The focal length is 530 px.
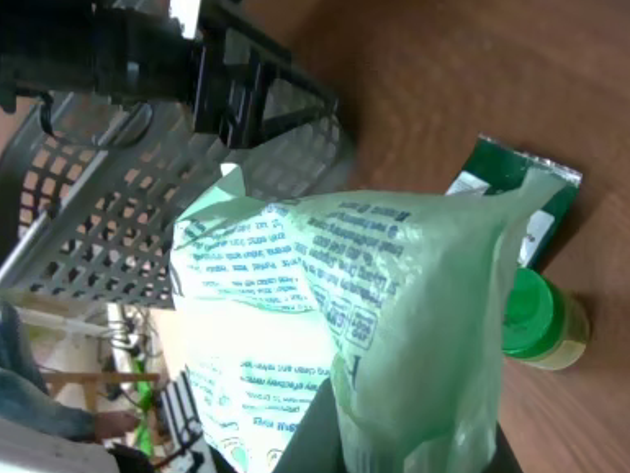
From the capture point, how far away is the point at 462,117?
59.3 cm

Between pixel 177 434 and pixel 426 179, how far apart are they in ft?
1.48

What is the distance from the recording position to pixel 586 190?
45.6 centimetres

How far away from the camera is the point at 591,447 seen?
1.263ft

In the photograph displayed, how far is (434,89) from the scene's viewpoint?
0.64 meters

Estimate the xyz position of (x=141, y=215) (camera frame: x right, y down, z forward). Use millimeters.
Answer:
(-185, -24, 608)

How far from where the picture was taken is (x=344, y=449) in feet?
0.22

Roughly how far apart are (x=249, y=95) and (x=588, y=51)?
0.37 m

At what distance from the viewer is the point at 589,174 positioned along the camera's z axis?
0.46 m

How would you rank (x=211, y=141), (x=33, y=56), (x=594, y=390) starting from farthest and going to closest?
(x=211, y=141), (x=594, y=390), (x=33, y=56)

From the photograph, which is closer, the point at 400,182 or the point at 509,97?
the point at 509,97

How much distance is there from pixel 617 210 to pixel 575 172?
50 mm

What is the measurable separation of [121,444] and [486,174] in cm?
45.8

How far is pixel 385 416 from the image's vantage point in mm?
65

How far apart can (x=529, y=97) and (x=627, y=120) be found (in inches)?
4.45

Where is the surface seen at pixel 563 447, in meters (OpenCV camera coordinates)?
(0.196, 0.167, 0.400)

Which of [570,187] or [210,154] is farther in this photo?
[210,154]

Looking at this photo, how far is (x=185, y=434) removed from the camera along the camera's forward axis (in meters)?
0.70

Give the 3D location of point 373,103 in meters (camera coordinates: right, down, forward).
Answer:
(0.082, -0.181, 0.714)

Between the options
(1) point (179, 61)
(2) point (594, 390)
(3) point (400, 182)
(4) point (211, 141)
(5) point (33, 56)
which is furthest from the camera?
(3) point (400, 182)

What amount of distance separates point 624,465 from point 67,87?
45.6 centimetres

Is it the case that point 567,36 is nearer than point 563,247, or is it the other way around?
point 563,247

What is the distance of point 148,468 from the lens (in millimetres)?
555
